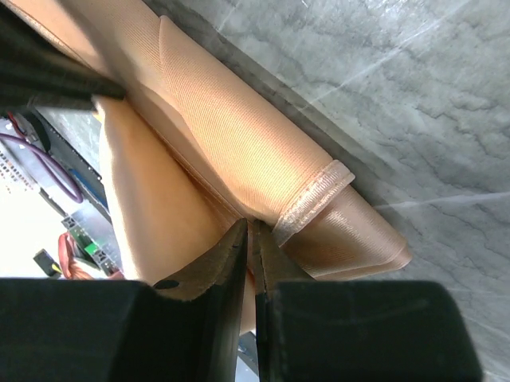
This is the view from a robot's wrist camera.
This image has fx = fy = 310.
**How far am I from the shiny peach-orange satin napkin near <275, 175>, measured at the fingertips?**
It's 5.5 cm.

